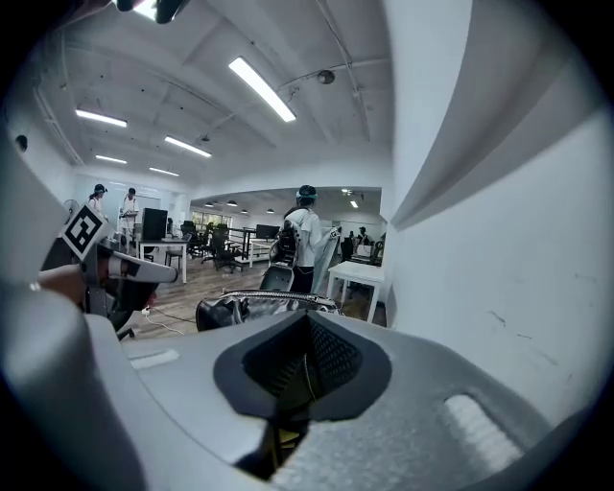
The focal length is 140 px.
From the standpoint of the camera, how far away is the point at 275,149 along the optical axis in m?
3.425

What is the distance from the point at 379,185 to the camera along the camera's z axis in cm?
237.3

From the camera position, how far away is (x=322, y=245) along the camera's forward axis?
1.465 meters

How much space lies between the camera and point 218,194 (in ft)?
14.331

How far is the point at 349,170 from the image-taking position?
8.595ft

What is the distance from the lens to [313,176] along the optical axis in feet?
9.690

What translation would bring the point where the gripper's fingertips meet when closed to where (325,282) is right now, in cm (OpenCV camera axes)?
(44.1, 96.8, 325.0)

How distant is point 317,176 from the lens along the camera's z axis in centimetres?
291.3

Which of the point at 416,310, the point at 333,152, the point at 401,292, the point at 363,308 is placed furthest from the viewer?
the point at 333,152

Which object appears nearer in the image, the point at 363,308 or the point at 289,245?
the point at 289,245

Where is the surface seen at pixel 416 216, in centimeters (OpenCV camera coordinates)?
(103.3, -22.2, 116.8)

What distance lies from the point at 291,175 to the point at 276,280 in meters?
2.664

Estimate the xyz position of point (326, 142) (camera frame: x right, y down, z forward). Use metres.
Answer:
(0.425, -2.162, 2.843)

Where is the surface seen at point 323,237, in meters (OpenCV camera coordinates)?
(0.166, -0.025, 1.462)

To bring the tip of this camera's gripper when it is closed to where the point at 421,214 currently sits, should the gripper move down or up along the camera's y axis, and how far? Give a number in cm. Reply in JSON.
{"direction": "up", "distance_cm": 26.7}

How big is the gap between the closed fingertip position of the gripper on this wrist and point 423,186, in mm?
1008

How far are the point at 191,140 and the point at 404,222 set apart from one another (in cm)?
583.6

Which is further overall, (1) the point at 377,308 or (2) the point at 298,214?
(1) the point at 377,308

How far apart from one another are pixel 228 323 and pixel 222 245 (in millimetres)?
3591

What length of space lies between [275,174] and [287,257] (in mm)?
2776

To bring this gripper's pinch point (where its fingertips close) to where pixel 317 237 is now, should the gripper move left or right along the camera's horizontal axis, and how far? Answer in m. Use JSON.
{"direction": "right", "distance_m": 0.101}

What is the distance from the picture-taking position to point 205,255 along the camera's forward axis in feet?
13.134

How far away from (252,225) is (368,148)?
4.540 meters

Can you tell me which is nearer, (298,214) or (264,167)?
(298,214)

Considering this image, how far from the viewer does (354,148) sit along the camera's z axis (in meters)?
2.586

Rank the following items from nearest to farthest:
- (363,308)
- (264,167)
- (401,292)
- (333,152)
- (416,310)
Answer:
(416,310) → (401,292) → (363,308) → (333,152) → (264,167)

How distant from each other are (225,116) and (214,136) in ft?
3.497
